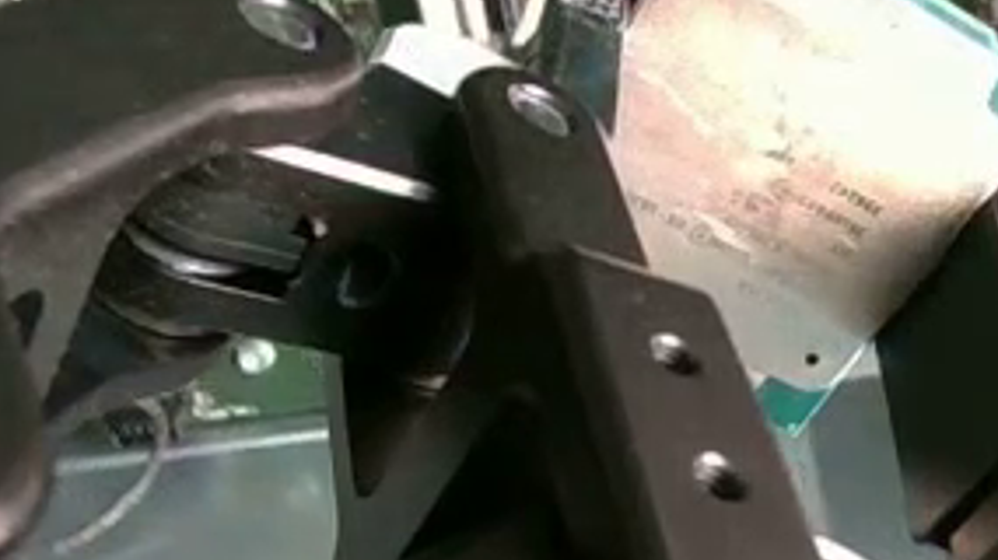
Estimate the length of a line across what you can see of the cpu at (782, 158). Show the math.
True size ≈ 4.3 cm
Endpoints: (620, 52), (937, 259)
Size in pixels = √((937 − 620)² + (259 − 52)²) = 379 px
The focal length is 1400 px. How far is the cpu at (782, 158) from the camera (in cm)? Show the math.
Distance = focal length × true size ÷ size in pixels = 1400 × 4.3 ÷ 379 = 15.9 cm
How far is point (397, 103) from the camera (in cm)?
11.7
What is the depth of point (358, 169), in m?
0.106
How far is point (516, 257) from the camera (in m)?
0.098
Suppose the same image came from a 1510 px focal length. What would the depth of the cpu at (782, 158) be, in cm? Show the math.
Distance = focal length × true size ÷ size in pixels = 1510 × 4.3 ÷ 379 = 17.1 cm
